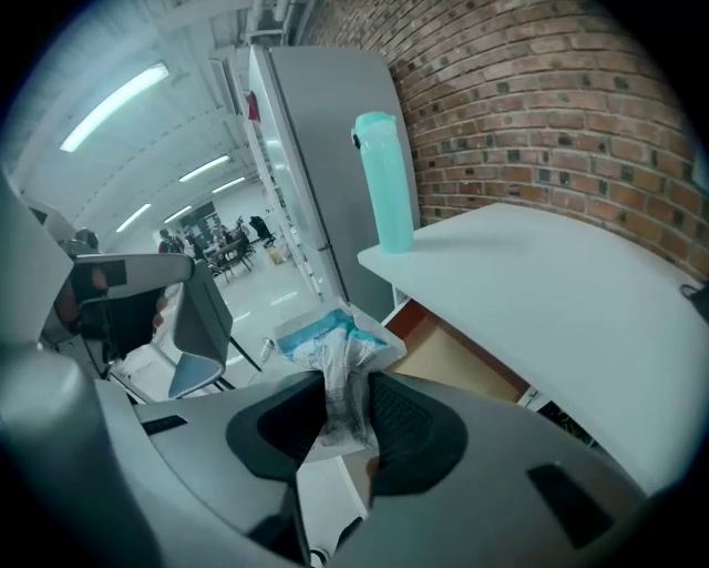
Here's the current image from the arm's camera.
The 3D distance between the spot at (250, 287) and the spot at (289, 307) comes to 1.135 m.
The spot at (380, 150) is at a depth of 0.197 m.
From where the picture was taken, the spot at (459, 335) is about 0.325 m away.
